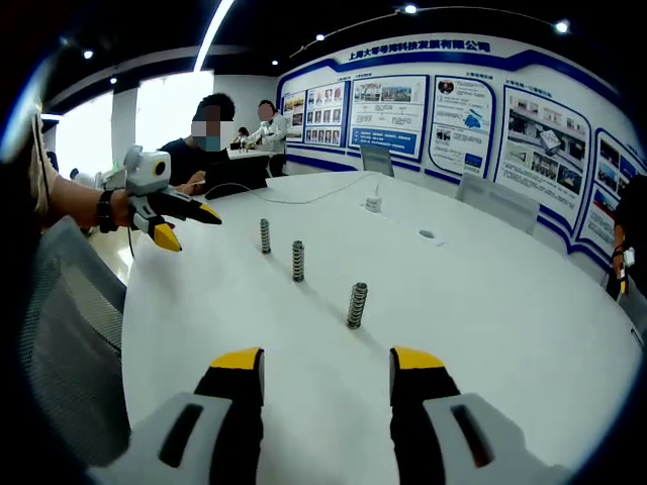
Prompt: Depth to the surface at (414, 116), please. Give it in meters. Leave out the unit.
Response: 1.845

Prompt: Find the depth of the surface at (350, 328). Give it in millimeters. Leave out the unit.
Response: 223

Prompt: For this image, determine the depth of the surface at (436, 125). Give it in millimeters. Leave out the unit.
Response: 1701

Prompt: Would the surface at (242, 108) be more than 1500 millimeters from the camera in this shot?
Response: yes

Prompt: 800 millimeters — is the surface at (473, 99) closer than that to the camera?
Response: no

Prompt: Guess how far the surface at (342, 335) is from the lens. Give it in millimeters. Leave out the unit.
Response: 214

